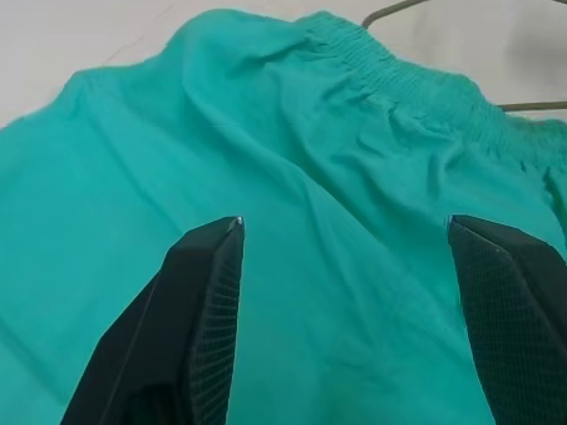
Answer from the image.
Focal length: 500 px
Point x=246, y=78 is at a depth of 10 inches.
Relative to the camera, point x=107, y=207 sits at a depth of 9 inches.
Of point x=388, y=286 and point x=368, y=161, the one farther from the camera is point x=368, y=161.
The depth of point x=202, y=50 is 11 inches.
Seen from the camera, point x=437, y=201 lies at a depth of 8 inches.
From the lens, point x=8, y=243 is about 9 inches away.
